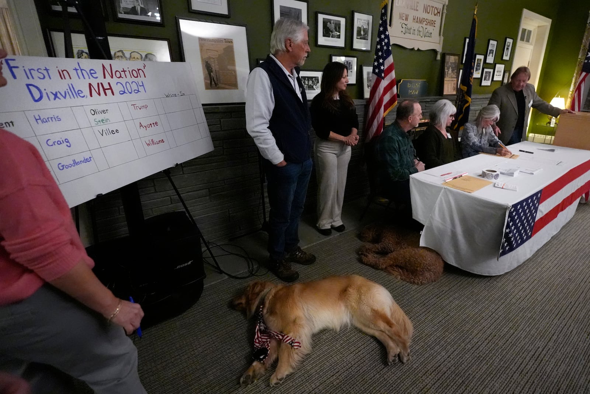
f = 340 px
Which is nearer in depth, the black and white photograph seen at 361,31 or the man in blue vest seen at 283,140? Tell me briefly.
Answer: the man in blue vest
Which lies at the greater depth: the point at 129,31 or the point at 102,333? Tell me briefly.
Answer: My answer is the point at 129,31.
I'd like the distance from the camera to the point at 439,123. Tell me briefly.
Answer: It's 315 centimeters away.
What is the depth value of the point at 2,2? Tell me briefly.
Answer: I'd estimate 195 centimeters.
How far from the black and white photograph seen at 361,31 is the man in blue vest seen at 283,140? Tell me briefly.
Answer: Just about 209 centimeters.
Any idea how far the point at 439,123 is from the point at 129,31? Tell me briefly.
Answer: Looks like 268 centimeters.
